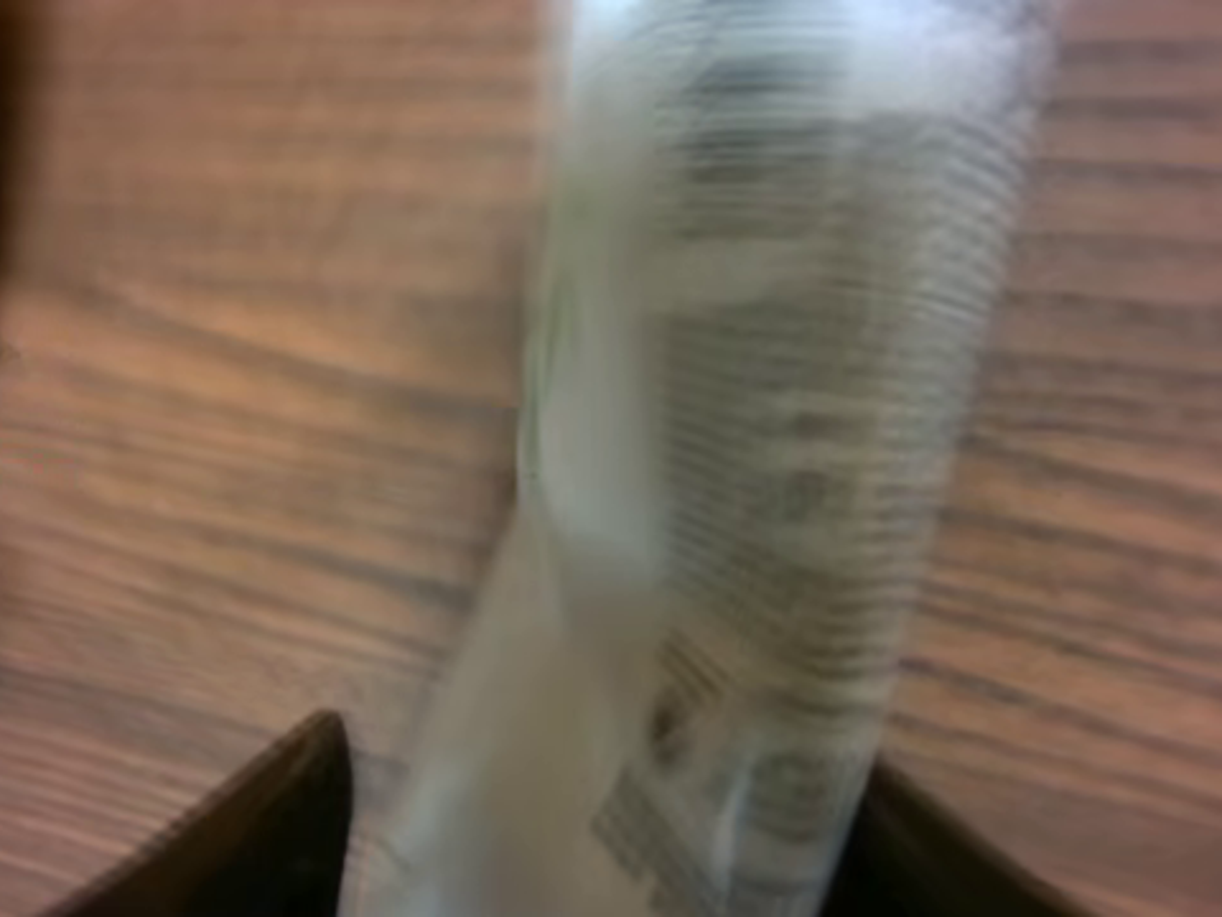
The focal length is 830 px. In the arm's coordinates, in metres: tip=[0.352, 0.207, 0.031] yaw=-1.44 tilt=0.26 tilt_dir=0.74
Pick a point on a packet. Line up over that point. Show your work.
Packet: pixel (790, 131)
Spot straight below the gripper: (599, 634)
Offset right in the image ≈ 0.024 m
Offset up in the image ≈ 0.074 m
Image right, in the arm's axes = (cos(yaw), sin(yaw)) = (cos(-1.44), sin(-1.44)) = (0.130, -0.991)
Image up, in the arm's axes = (-sin(yaw), cos(yaw)) = (0.991, 0.130)
Move = offset right * image right + offset up * image up = 0.024 * (0.130, -0.991) + 0.074 * (0.991, 0.130) = (0.076, -0.014) m
Goal = tip + move = (0.352, 0.207) + (0.076, -0.014) = (0.428, 0.193) m
Length of the move = sqrt(0.076^2 + (-0.014)^2) = 0.077 m
Lined up before the move (within 0.02 m)? 0.077 >= 0.02, so no
